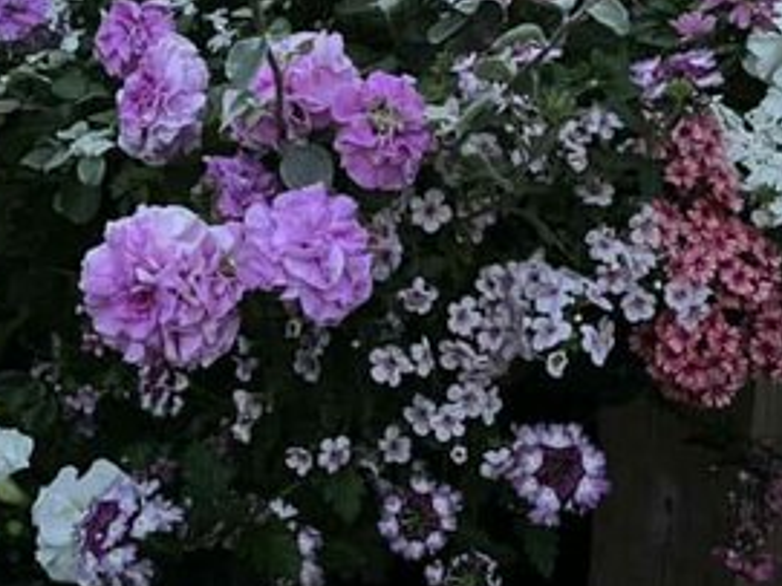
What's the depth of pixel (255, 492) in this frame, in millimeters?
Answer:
approximately 923 mm
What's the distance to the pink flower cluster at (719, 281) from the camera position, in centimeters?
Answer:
approximately 90.2 cm
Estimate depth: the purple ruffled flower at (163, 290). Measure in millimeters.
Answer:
approximately 837 mm
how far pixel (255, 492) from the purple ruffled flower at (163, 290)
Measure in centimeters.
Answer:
approximately 12.2 cm
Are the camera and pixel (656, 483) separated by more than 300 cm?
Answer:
no
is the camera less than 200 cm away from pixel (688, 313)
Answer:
yes
